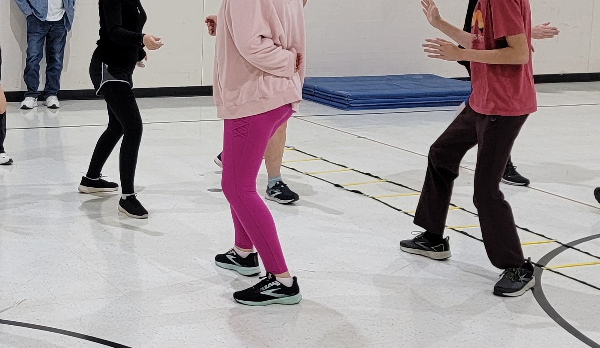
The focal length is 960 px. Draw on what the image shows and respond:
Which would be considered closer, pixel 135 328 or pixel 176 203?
pixel 135 328

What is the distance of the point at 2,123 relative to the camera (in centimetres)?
734

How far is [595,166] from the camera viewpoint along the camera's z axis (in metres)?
7.74

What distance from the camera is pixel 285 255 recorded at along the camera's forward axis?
5159mm

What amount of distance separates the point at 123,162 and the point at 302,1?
1.53 m

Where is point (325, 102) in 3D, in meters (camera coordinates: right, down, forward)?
(0.28, -0.80, 10.68)

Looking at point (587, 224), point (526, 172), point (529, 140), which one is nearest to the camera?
point (587, 224)

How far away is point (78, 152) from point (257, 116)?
12.5ft

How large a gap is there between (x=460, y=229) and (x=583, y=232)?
734mm

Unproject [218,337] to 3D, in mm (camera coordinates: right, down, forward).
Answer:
(-337, 675, 3996)

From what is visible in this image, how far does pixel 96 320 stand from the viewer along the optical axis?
4120 millimetres

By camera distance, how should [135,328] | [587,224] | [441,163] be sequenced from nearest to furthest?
1. [135,328]
2. [441,163]
3. [587,224]

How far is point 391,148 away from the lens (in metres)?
8.20

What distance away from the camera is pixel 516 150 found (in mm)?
8265

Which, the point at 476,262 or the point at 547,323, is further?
the point at 476,262

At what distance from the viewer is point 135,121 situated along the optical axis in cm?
570

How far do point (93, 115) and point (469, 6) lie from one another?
4340 millimetres

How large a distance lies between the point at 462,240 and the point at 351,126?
385cm

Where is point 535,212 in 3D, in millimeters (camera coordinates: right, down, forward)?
(1511, 243, 6209)

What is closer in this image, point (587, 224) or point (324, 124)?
point (587, 224)

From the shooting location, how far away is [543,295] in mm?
4661

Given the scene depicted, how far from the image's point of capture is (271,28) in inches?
159

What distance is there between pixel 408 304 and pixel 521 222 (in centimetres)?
172
